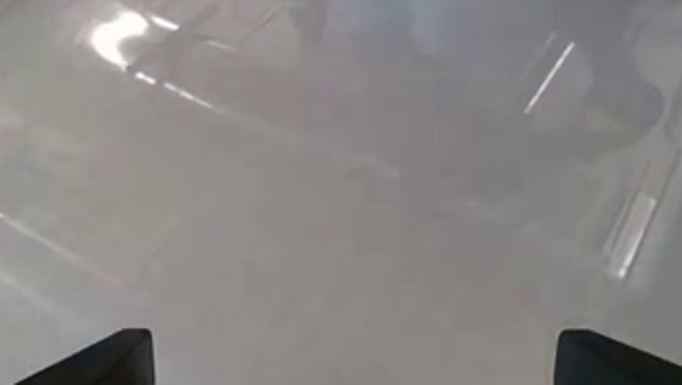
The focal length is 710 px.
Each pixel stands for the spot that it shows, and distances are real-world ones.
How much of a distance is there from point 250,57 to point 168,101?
2.62 inches

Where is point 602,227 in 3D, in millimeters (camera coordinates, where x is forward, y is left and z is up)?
(367, -133, -18)

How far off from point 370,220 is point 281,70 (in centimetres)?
14.4

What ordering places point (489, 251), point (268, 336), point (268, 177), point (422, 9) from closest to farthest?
1. point (268, 336)
2. point (489, 251)
3. point (268, 177)
4. point (422, 9)

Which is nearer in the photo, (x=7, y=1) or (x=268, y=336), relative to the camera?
(x=268, y=336)

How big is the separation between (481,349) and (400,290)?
0.047 metres

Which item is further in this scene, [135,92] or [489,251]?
[135,92]

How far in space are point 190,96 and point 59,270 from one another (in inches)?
5.78

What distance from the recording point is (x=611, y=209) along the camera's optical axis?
0.376 meters

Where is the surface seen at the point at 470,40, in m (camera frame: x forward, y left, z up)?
(0.488, -0.086, 0.102)

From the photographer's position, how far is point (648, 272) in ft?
1.134

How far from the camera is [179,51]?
18.83 inches

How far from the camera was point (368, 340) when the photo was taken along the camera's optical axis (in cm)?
31.5

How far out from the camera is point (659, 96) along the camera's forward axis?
1.459 ft

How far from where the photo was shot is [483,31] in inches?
19.46

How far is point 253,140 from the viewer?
412 millimetres

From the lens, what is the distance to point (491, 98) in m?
0.442

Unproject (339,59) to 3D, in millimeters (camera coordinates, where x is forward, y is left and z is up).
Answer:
(470, 2, 86)

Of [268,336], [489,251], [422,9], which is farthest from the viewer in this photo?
[422,9]

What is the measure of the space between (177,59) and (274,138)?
0.107m

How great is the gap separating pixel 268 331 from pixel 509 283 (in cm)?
11.7

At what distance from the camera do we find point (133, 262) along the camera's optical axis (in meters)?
0.346

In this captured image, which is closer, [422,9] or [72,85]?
[72,85]
